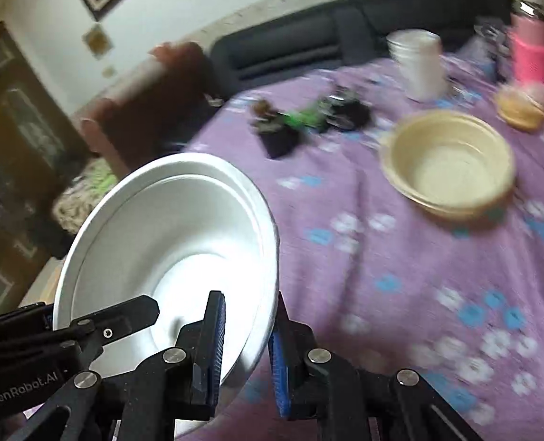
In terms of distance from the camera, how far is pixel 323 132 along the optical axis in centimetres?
46.7

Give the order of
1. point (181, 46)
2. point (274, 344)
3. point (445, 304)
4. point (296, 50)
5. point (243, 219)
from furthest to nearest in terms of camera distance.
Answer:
point (181, 46) → point (296, 50) → point (445, 304) → point (243, 219) → point (274, 344)

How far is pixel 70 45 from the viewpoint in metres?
1.96

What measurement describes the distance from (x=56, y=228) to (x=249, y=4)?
2650 mm

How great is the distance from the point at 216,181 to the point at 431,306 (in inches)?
8.00

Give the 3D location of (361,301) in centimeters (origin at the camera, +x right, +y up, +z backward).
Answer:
(8.2, -7.3, -25.1)

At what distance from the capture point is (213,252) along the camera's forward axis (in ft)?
0.59

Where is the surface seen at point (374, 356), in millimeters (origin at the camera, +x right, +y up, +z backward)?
(86, -110, -210)

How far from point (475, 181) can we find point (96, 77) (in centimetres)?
306.3

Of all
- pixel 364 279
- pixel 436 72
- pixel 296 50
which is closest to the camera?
pixel 364 279

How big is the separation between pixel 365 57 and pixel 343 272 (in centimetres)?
131.4

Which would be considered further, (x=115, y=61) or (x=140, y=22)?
(x=115, y=61)

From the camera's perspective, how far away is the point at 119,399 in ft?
0.20

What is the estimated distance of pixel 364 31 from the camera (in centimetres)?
114.6

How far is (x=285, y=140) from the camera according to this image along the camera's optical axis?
1.477ft

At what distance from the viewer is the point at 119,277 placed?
0.18m

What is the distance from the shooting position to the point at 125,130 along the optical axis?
131.4 centimetres

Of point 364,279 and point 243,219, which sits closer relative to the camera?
point 243,219

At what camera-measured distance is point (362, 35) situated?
115.9 centimetres

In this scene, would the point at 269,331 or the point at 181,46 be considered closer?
the point at 269,331

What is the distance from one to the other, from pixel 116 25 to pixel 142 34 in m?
0.29

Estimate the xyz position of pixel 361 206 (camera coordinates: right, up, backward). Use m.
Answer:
(0.104, 0.017, -0.327)

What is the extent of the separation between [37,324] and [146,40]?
2.39 meters
